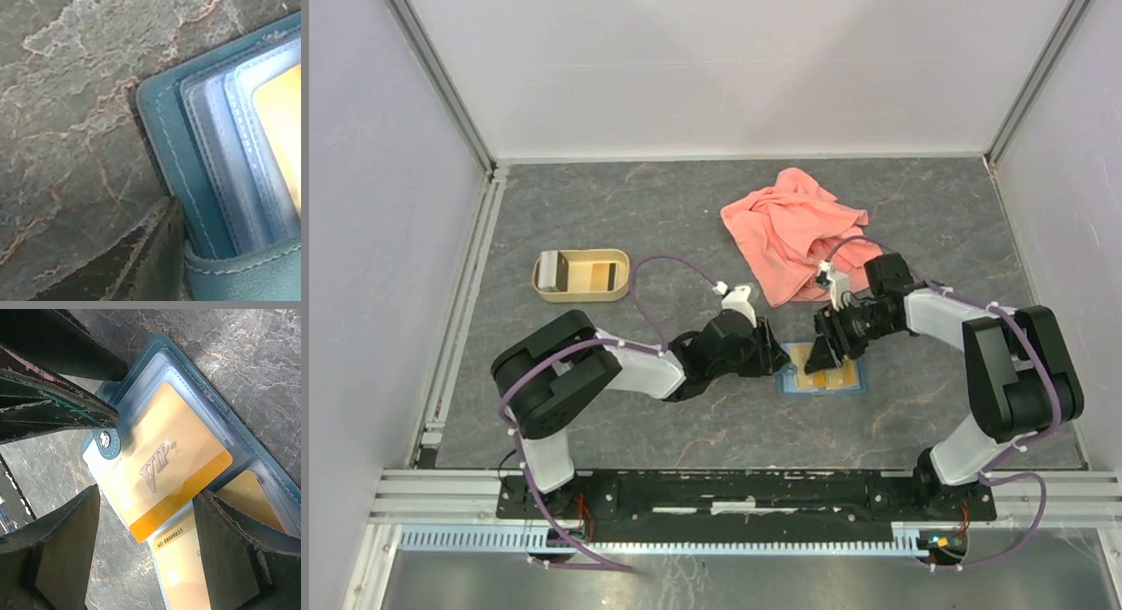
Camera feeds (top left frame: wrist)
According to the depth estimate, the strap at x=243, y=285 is 14.7 centimeters from the camera.
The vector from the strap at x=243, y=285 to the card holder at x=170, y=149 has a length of 3.8 centimeters.
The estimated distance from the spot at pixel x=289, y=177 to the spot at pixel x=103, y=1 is 6.5 centimeters.
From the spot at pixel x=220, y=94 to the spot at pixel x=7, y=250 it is 6.0 centimeters.
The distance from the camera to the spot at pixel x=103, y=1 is 14.1 centimeters.
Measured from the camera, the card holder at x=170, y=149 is 14.9 centimeters away.
